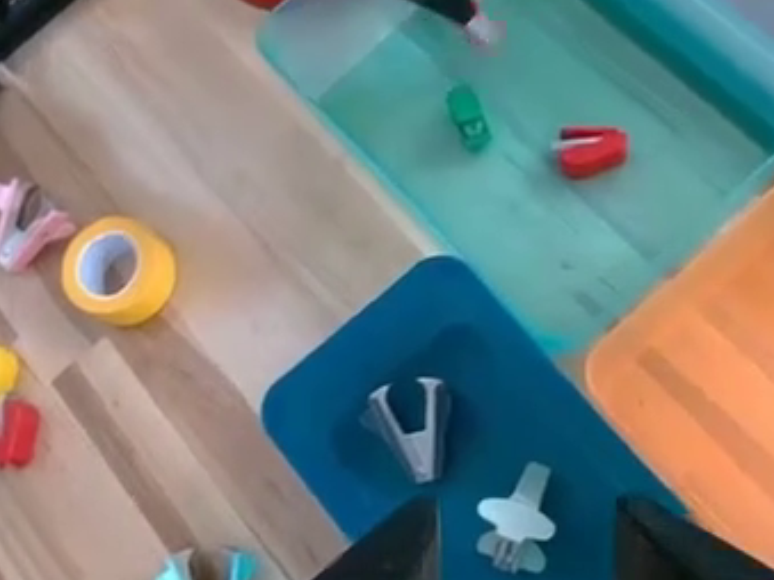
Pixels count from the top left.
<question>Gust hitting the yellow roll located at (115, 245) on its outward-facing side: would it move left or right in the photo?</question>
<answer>right</answer>
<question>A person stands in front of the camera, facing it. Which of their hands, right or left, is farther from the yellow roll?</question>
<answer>left</answer>
